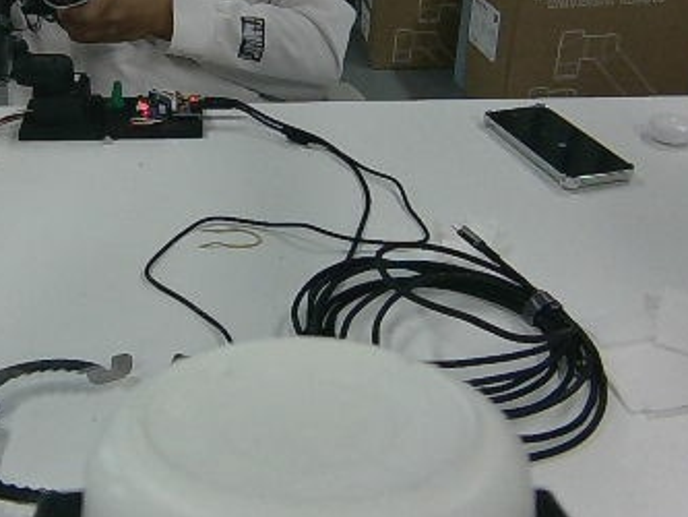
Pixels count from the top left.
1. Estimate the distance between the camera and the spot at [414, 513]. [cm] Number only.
11.3
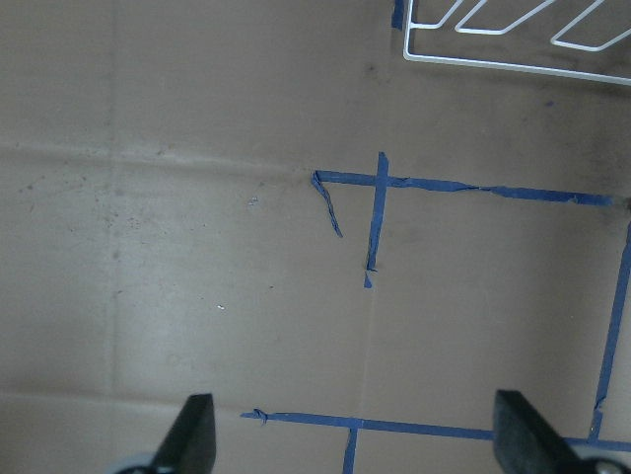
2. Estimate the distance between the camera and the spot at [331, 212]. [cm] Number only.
43.1
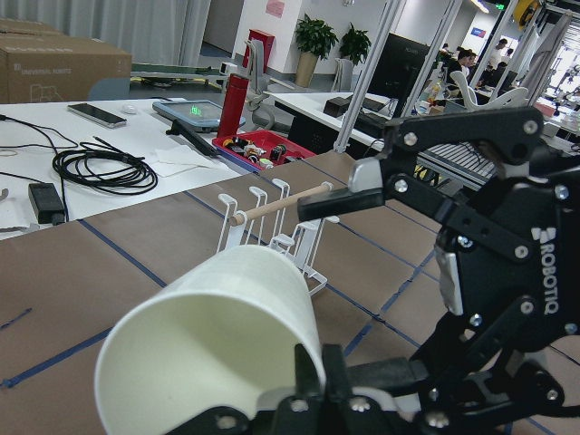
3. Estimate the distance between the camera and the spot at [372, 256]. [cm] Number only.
90.7
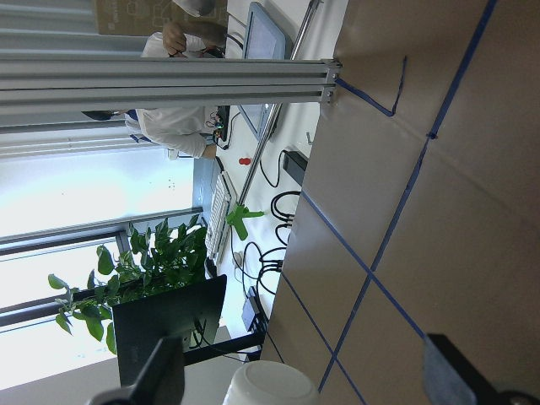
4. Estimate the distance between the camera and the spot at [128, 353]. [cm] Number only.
114.9
